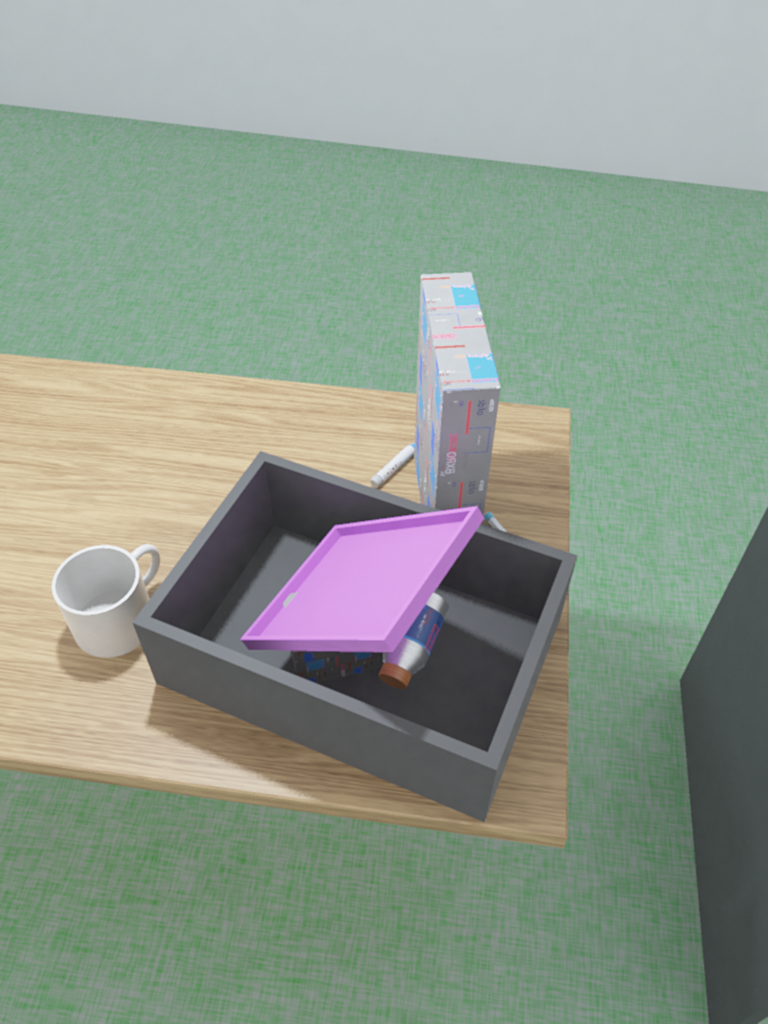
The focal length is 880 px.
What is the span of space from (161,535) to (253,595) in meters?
0.155

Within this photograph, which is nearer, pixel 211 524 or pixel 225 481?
pixel 211 524

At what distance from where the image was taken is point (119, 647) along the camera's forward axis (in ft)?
3.206

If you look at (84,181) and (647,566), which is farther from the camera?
(84,181)

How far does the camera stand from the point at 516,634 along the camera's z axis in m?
1.003

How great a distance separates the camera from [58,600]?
36.72 inches

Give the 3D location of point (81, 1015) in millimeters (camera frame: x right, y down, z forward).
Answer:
(-471, 784, 1376)

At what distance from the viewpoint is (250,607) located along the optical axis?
40.43 inches

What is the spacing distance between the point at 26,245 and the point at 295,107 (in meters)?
1.064

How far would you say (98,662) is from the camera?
98.2 centimetres

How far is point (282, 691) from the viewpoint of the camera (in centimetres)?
84.3

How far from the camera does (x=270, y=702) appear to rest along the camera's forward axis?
0.873 meters

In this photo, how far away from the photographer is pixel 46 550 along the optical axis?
3.559 ft

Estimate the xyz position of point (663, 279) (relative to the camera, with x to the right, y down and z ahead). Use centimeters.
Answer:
(83.5, -69.4, 264.1)

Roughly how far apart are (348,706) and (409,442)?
19.02 inches

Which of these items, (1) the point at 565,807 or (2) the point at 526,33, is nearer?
(1) the point at 565,807

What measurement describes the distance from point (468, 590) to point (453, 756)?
10.88 inches
